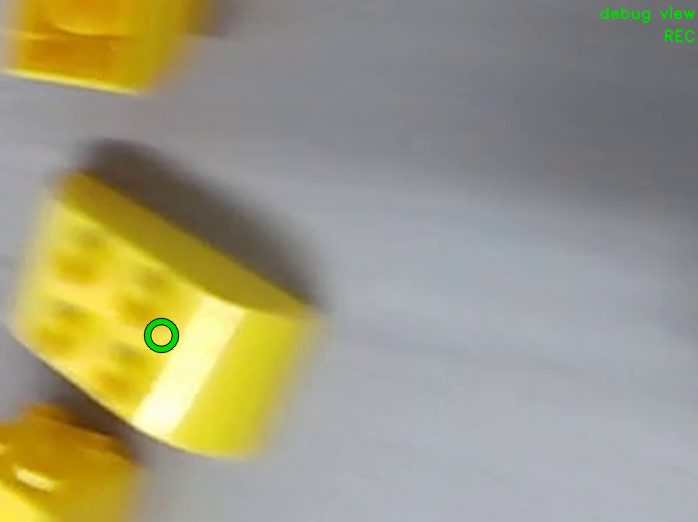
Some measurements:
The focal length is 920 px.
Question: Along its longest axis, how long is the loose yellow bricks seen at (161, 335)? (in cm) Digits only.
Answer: 5.7

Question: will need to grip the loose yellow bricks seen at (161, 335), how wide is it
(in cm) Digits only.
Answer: 3.7

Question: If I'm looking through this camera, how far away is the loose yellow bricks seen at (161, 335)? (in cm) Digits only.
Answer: 16.4

